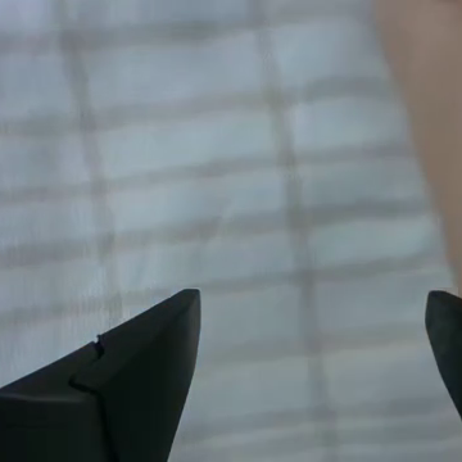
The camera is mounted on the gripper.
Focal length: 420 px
the cloth at (132,149) sideways distance from gripper: Left by 5.6 cm
forward distance from the fingertips along the tool axis to the cloth at (132,149): 3.7 cm
